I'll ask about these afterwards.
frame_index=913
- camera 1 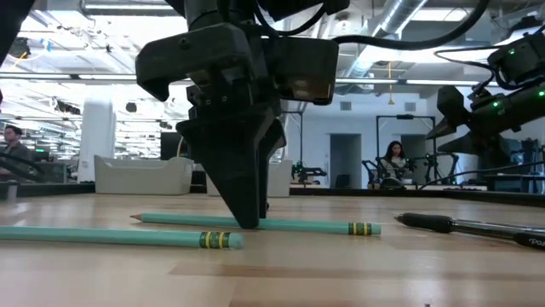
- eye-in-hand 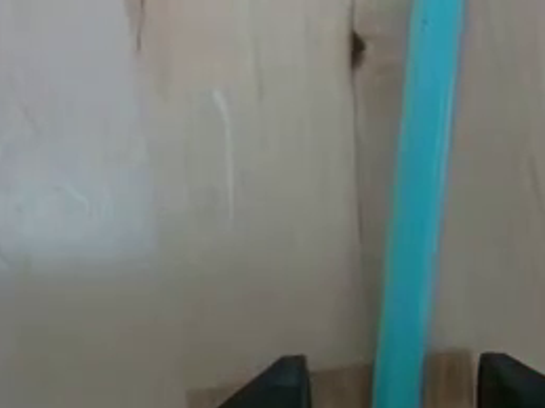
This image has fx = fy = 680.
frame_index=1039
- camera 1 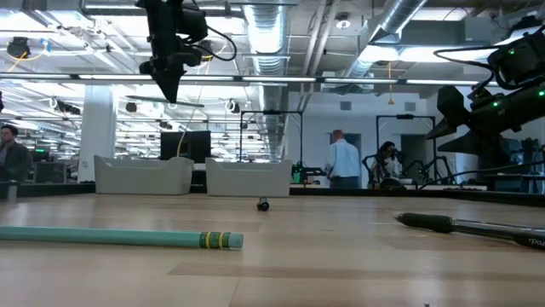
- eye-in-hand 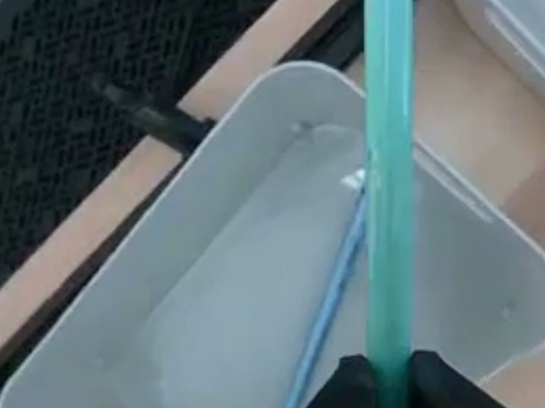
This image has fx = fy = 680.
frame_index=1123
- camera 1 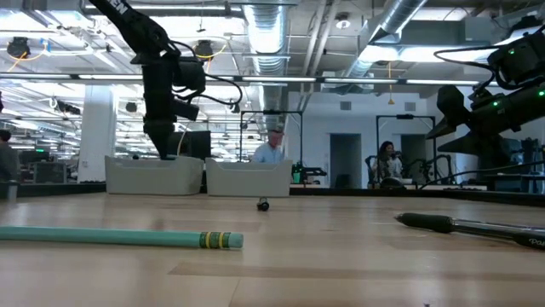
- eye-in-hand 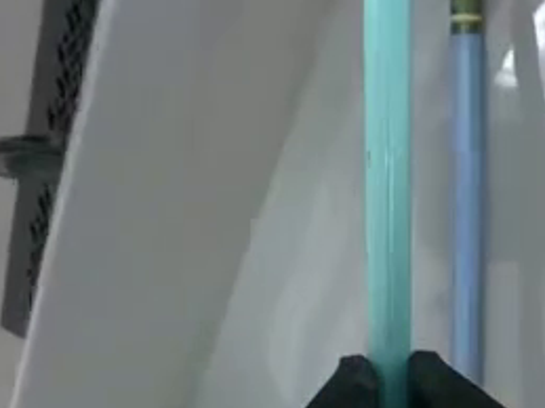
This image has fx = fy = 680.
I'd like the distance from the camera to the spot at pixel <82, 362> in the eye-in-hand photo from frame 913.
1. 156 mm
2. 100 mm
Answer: 2. 100 mm
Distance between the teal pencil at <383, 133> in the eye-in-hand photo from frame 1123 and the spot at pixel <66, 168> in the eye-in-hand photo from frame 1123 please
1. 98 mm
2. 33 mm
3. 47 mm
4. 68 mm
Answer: 4. 68 mm
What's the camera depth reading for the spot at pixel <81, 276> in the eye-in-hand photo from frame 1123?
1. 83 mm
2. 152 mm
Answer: 2. 152 mm
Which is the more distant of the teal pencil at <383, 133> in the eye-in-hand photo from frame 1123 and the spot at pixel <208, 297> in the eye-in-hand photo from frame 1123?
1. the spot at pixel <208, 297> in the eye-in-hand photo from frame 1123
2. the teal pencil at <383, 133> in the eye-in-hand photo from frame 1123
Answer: 1. the spot at pixel <208, 297> in the eye-in-hand photo from frame 1123
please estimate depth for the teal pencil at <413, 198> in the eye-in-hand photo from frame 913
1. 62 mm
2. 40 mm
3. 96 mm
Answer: 3. 96 mm
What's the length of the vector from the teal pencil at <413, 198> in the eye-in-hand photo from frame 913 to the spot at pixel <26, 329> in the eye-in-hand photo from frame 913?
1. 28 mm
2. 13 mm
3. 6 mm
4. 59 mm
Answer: 4. 59 mm
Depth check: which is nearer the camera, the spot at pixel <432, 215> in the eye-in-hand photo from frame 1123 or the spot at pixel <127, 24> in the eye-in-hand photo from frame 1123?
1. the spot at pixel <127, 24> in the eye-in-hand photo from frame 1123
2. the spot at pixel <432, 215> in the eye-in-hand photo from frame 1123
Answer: 1. the spot at pixel <127, 24> in the eye-in-hand photo from frame 1123
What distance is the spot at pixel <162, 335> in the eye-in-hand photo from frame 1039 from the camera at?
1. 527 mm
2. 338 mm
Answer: 2. 338 mm
